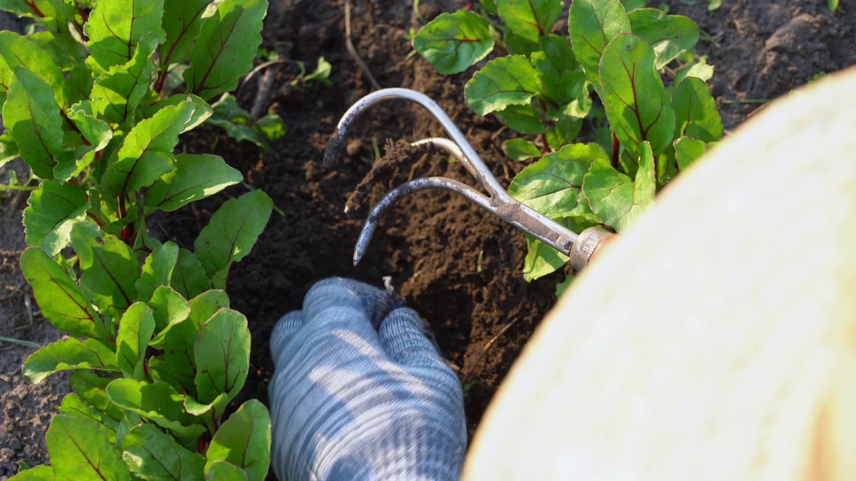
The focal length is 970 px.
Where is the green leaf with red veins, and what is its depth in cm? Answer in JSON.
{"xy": [636, 96], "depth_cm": 52.2}
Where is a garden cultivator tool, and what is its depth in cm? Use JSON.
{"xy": [477, 170], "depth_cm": 55.1}
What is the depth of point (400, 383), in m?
0.520
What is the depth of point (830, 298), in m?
0.283
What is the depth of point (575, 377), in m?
0.285
